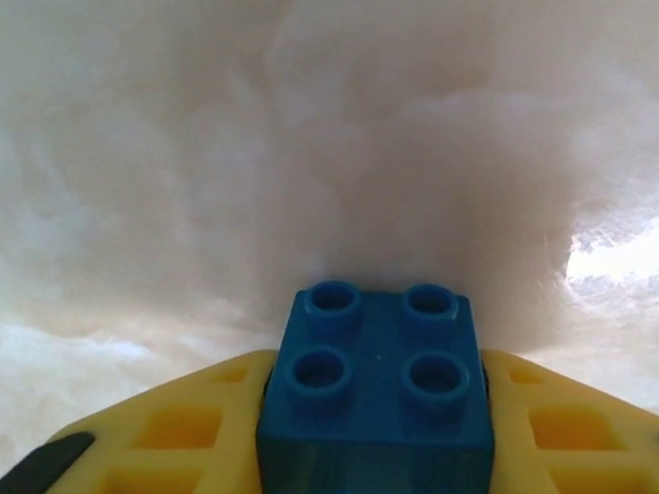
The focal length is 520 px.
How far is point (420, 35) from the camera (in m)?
0.076
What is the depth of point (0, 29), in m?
0.082
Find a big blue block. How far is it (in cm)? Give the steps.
Location: (375, 414)
Opposite edges: (266, 392), (486, 392)
Apparent span = 486 - 266 = 220 px
Physical span ≈ 3.1 cm
Depth = focal length · physical span / apparent span = 520 · 3.1 / 220 = 7.3 cm
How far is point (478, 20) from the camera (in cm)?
7.4
